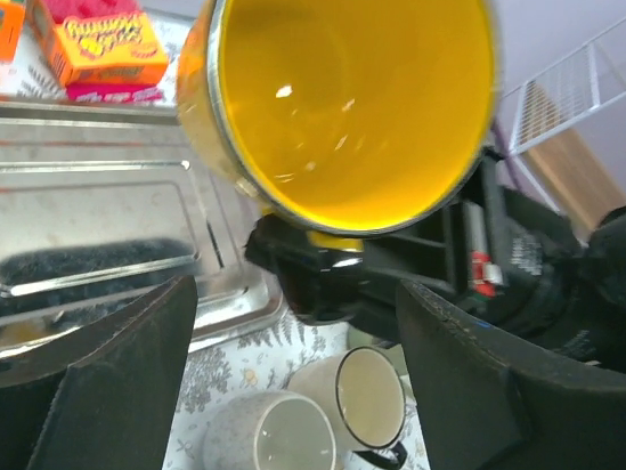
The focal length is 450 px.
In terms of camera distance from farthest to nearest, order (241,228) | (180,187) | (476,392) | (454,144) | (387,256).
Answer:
1. (241,228)
2. (180,187)
3. (387,256)
4. (454,144)
5. (476,392)

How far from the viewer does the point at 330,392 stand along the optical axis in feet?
1.27

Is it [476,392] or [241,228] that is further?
[241,228]

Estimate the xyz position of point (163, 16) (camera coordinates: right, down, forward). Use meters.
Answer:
(-0.187, -0.274, 0.550)

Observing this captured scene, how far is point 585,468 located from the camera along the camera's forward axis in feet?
0.19

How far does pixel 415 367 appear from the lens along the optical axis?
127mm

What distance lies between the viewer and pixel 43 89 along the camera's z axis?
41.1 centimetres

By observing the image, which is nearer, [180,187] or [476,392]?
[476,392]

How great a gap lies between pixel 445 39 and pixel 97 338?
0.407ft

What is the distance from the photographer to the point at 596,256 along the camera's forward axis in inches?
8.52

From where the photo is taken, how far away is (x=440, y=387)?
105 mm

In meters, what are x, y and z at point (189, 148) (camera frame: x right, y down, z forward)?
(-0.137, -0.096, 0.493)

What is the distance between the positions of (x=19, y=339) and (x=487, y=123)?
1.145 feet

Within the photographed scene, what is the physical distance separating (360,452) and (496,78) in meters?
0.40

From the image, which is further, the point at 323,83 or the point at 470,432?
the point at 323,83

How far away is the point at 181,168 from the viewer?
1.566 ft

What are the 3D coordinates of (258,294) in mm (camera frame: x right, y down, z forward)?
(-58, 63, 475)

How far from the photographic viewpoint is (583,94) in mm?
429

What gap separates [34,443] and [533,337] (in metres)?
0.23

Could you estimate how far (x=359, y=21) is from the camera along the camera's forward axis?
14.0 cm

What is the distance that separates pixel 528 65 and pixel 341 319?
0.74m

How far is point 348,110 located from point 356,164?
2.0cm

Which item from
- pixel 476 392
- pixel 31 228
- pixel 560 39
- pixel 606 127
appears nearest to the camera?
pixel 476 392
